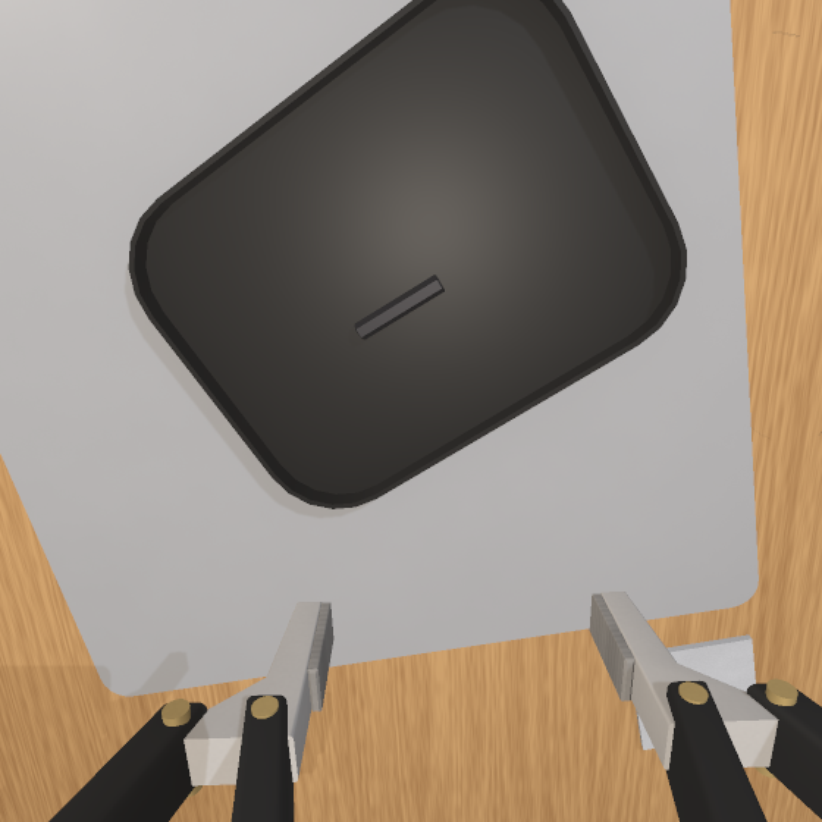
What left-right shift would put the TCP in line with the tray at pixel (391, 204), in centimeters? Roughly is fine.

left by 2

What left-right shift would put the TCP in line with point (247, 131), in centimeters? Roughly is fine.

left by 7

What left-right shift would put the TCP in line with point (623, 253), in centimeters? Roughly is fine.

right by 8

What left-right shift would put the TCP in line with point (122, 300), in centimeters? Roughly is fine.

left by 14

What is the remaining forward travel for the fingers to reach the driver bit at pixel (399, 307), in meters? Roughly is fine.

0.14

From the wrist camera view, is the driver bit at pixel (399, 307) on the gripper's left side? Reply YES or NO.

YES

